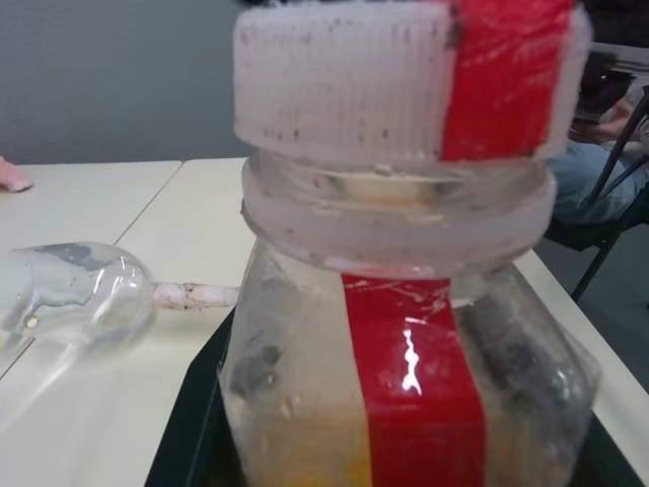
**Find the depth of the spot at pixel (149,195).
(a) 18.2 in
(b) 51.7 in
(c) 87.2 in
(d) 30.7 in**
a

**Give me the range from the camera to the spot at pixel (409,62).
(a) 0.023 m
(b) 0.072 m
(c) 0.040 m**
b

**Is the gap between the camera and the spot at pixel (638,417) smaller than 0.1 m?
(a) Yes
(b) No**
b

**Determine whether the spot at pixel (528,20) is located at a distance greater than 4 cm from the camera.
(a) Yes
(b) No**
a

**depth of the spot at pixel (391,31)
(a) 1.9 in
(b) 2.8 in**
b

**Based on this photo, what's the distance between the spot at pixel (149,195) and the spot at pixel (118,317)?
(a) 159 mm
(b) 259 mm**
b

